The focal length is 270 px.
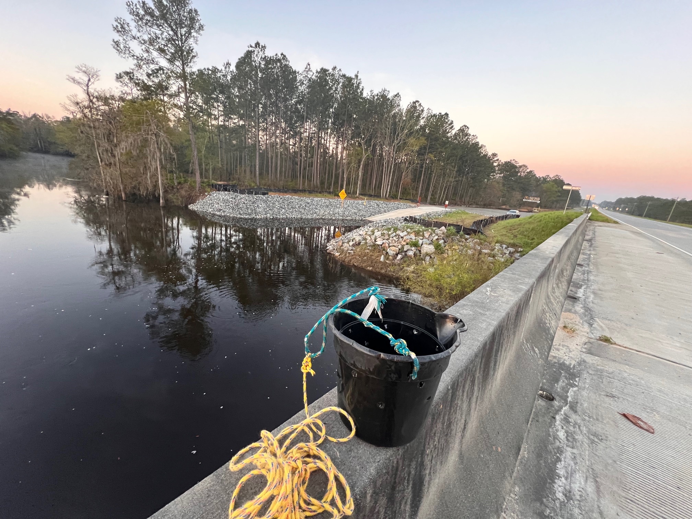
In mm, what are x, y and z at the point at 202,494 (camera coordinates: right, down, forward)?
(-458, 748, 849)

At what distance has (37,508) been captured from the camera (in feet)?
8.53

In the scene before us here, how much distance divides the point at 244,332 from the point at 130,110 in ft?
83.4

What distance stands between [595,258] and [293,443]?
9.55m

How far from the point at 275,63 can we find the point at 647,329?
99.6 ft

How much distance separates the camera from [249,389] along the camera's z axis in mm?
4098

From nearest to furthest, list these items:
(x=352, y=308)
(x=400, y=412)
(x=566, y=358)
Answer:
(x=400, y=412), (x=352, y=308), (x=566, y=358)

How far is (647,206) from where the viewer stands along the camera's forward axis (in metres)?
52.7

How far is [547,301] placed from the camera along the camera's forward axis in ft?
12.1

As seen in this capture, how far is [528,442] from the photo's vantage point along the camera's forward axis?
1.90m

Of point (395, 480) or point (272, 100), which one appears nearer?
point (395, 480)

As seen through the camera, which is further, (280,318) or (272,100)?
(272,100)

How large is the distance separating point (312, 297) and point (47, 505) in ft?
17.4

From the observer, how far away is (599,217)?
979 inches

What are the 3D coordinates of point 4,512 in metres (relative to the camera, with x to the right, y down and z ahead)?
(-3.25, 2.41, 2.54)

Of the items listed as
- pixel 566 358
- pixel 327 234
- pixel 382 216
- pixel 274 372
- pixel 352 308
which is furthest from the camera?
pixel 382 216

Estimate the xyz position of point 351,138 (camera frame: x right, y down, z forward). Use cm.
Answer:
(64, -1451, 3206)

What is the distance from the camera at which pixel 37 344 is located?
456cm

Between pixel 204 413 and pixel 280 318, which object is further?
pixel 280 318

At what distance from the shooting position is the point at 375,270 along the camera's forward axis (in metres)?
10.3

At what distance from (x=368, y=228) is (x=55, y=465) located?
12.0 metres

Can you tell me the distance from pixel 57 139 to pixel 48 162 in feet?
23.5

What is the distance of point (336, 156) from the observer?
35344 millimetres
